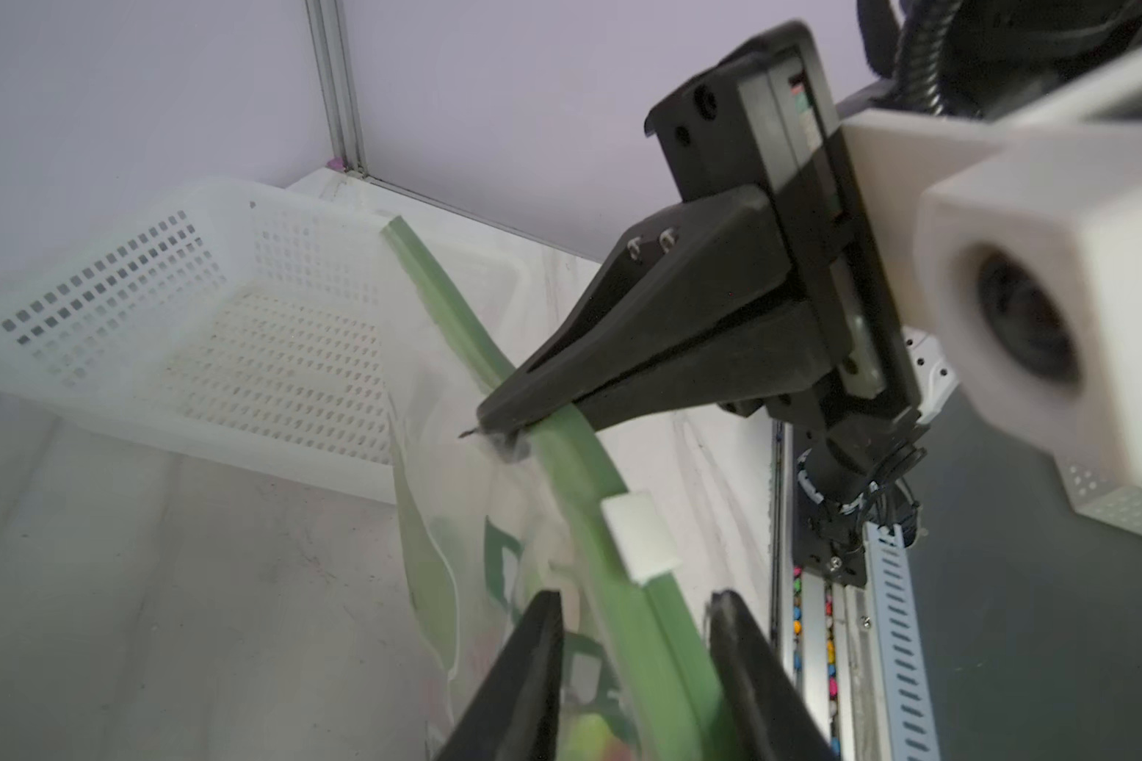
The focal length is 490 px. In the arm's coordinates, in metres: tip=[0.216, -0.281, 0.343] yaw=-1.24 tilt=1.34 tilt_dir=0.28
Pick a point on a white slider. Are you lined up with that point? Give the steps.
White slider: at (637, 535)
Going straight down, the gripper lands at: (643, 618)
Offset right in the picture: about -0.005 m
Offset up in the picture: about 0.004 m
Picture right, in the arm's axes = (cos(yaw), sin(yaw)) = (cos(-1.24), sin(-1.24)) = (0.325, -0.946)
Picture up, in the arm's axes = (-sin(yaw), cos(yaw)) = (0.946, 0.325)
Move = offset right * picture right + offset up * picture up = -0.005 * (0.325, -0.946) + 0.004 * (0.946, 0.325) = (0.002, 0.006) m
Target = tip + move = (0.216, -0.281) + (0.002, 0.006) = (0.218, -0.275) m
Length of the move = sqrt(0.002^2 + 0.006^2) = 0.006 m
Lined up (within 0.02 m)? 0.006 < 0.02, so yes
